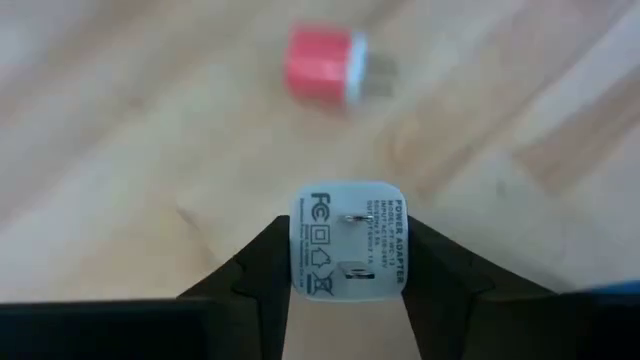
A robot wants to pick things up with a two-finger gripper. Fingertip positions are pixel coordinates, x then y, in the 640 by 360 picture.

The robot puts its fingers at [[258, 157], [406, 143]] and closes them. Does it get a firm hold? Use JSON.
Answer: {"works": false, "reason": "misses"}

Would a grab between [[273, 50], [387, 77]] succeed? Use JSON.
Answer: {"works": true}

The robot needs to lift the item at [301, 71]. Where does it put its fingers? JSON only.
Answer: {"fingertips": [[270, 67], [382, 87]]}

